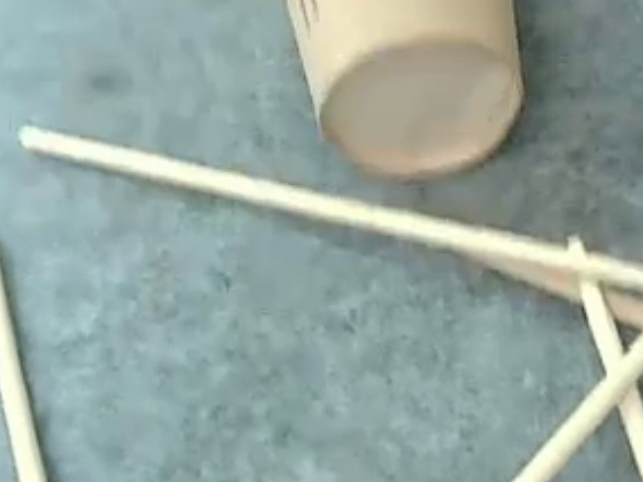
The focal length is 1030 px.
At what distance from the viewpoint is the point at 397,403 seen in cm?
21.2

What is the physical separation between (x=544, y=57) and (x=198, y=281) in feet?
0.332

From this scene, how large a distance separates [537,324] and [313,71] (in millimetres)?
73

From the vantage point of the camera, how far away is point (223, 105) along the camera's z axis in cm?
26.6

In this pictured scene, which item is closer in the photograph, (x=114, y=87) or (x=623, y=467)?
(x=623, y=467)

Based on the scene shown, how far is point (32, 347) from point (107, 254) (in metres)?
0.027

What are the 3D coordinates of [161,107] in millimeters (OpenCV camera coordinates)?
(-39, -33, 269)

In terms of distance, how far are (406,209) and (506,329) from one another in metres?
0.039

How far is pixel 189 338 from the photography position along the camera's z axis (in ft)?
0.748

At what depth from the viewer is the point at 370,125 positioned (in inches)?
9.25

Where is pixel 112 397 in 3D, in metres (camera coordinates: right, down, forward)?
(-0.044, 0.033, 0.225)

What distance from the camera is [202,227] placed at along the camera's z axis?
0.801 feet

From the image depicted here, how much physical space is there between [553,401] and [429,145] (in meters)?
0.068

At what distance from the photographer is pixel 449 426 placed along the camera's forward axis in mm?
208

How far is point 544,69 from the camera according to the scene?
0.254 m

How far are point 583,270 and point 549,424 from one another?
1.38 inches

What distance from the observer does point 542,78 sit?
0.830ft

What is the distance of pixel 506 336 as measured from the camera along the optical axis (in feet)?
0.710

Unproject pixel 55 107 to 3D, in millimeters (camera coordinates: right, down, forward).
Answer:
(-66, -33, 276)
